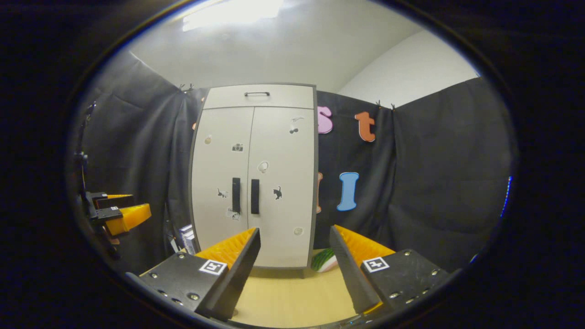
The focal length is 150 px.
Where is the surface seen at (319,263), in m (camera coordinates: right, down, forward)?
(0.144, 0.592, 0.635)

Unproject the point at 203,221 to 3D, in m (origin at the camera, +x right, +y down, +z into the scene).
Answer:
(-0.381, 0.257, 0.500)

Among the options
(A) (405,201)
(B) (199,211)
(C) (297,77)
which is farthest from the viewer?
(C) (297,77)

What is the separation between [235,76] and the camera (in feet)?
5.905

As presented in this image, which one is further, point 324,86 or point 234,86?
point 324,86

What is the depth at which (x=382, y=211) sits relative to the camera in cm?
100.2

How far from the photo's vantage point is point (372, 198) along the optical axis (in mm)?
978

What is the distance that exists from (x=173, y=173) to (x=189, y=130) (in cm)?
37.0

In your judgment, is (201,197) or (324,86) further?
(324,86)

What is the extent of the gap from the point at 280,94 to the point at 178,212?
1074 mm

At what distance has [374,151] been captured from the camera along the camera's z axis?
3.325 ft

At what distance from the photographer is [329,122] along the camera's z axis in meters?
0.972

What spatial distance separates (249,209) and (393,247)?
3.936 ft

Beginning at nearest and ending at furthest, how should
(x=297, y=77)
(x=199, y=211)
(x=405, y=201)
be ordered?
1. (x=199, y=211)
2. (x=405, y=201)
3. (x=297, y=77)

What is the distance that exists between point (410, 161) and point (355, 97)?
4.754 ft

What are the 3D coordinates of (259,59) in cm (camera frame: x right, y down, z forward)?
(-48.3, -175.2, 149.6)

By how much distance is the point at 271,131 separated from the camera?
55.9cm

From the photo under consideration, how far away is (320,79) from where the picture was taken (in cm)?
201.8

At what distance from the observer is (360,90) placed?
1683 millimetres

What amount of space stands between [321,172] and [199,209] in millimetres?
747

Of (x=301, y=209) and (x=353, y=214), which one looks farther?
(x=353, y=214)

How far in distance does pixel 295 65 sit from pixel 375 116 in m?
1.541

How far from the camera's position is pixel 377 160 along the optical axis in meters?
1.011
